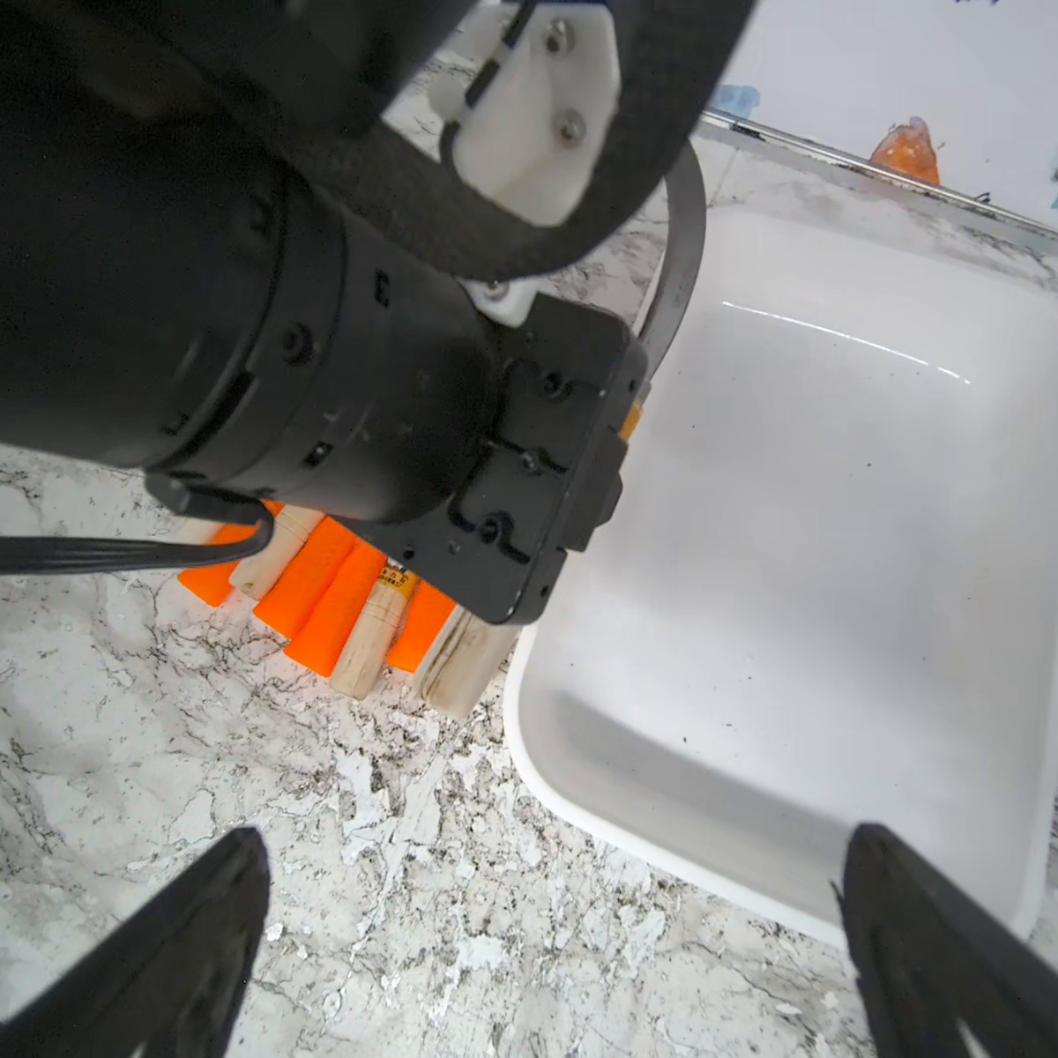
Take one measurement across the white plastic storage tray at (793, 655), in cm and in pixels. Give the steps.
Actual size ≈ 35.3 cm
Edges: (744, 905), (914, 255)
Size in the image = √((914 − 744)² + (905 − 255)²) = 672 px
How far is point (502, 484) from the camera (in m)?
0.131
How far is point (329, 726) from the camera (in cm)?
35.5
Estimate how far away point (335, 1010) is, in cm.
30.9
